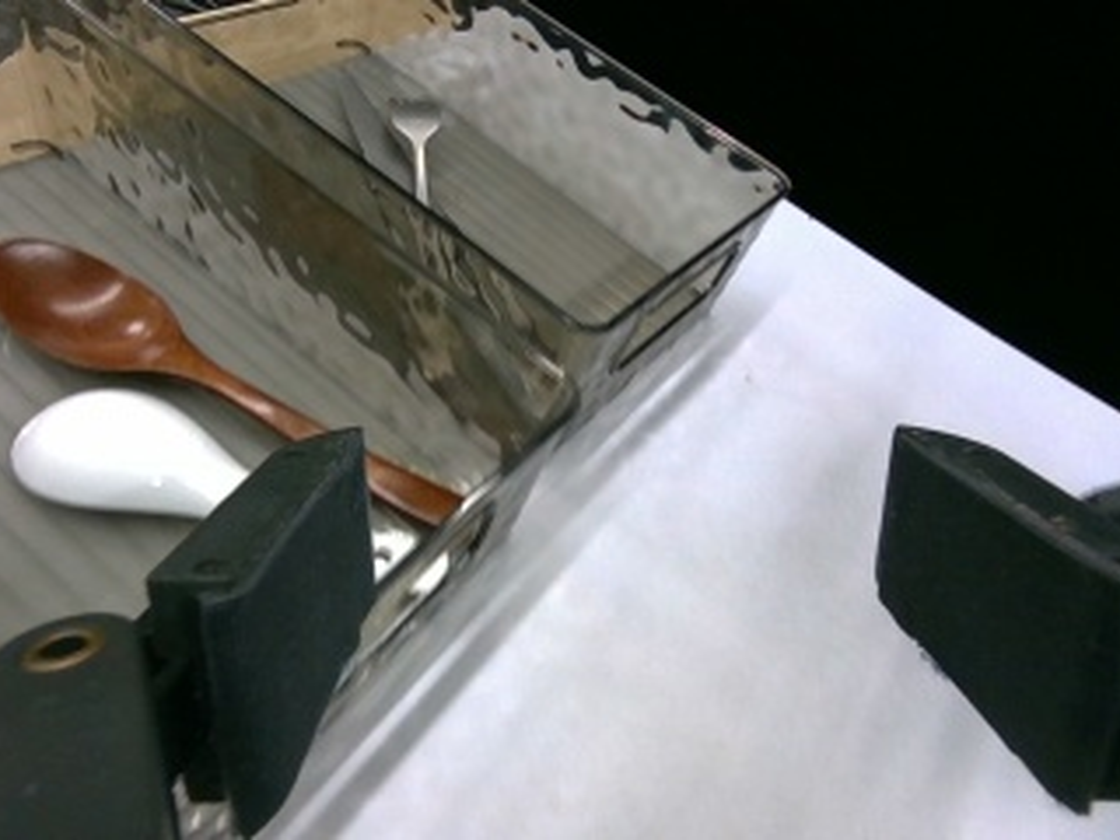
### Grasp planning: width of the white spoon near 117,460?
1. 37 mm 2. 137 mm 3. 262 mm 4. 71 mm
1.

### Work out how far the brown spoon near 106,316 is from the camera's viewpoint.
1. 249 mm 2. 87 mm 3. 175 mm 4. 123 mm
1.

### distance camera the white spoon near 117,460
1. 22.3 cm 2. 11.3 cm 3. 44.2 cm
1.

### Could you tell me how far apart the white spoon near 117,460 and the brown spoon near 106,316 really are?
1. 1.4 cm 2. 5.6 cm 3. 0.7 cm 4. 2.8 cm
2.

